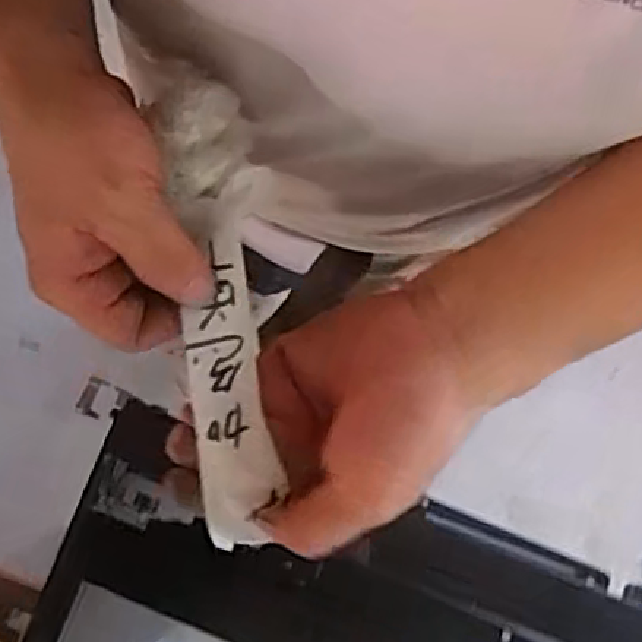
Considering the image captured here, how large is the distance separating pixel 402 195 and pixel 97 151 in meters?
0.166

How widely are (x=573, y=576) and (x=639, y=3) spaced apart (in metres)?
0.446

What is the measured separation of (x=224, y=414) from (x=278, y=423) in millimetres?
30

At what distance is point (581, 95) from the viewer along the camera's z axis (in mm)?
320

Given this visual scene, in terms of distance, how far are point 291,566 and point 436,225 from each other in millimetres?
198

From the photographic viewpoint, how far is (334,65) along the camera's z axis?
339 millimetres

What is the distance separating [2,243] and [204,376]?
127.7 cm

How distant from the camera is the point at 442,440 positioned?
350 mm

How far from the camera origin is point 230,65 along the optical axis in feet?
1.207

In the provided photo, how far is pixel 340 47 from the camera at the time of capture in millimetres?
331

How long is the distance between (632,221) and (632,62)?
0.265ft

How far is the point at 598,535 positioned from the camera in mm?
1505

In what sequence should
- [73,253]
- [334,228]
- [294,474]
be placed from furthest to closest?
[334,228] → [294,474] → [73,253]

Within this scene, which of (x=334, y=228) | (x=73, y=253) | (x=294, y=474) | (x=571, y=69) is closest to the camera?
(x=571, y=69)

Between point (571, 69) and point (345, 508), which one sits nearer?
point (571, 69)

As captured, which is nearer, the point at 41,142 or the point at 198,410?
the point at 41,142

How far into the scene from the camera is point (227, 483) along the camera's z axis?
0.368 meters

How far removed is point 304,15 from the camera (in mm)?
320

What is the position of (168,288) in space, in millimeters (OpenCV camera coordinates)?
(-65, -14, 357)

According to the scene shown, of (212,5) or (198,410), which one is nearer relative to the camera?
(212,5)

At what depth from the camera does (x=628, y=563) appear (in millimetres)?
1480

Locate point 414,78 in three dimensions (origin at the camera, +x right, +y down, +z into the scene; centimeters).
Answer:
(3.5, -9.4, 33.4)

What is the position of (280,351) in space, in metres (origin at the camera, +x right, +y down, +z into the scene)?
(-0.020, 0.014, 0.397)
